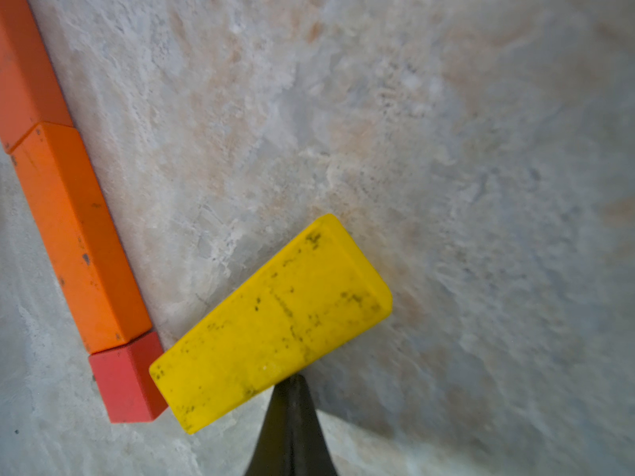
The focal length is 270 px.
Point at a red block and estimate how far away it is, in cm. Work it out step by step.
Position in the image: (128, 379)
Opposite edges: (122, 345), (150, 421)
Span in pixels = √((150 - 122)² + (421 - 345)²) = 81 px
Actual span ≈ 3.1 cm
Distance from the camera = focal length · actual span / span in pixels = 270 · 3.1 / 81 = 10.3 cm
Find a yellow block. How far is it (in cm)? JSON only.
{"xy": [272, 325], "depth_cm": 8.0}
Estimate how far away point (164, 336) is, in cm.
12.0
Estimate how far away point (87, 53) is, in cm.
11.0
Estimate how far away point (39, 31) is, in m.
0.118
